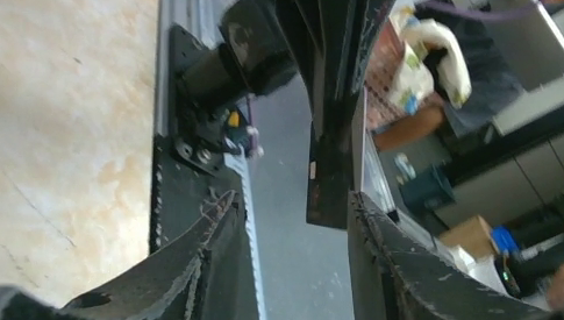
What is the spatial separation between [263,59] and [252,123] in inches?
6.91

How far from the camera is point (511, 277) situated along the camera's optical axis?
3.322ft

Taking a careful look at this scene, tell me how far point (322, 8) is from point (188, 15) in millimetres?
481

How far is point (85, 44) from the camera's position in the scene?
445 millimetres

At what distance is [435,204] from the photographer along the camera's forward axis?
3.890 meters

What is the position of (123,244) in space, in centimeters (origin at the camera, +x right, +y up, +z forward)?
(-11.6, -6.2, 37.5)

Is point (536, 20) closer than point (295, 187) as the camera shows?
No

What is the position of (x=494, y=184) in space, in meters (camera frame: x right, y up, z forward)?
(1.763, -0.201, 4.120)

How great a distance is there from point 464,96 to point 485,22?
0.253m

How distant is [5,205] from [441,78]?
826 millimetres

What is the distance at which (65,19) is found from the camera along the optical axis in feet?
1.441

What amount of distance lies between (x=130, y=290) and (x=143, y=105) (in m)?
0.418

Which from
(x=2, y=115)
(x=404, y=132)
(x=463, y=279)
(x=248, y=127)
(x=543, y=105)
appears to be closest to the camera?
(x=463, y=279)

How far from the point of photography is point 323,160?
0.230 meters

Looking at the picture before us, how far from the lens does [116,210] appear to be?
1.261 ft

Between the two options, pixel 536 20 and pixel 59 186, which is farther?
pixel 536 20

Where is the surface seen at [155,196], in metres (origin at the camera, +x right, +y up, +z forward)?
(-0.107, -0.030, 0.428)

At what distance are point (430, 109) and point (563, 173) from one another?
319.4cm

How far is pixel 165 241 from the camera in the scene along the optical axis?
1.348 ft

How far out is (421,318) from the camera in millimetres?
62

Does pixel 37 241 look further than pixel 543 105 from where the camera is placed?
No

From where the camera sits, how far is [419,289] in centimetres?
7.9

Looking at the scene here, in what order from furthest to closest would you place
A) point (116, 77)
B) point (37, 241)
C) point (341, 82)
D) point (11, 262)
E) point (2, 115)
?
point (116, 77) → point (2, 115) → point (37, 241) → point (11, 262) → point (341, 82)
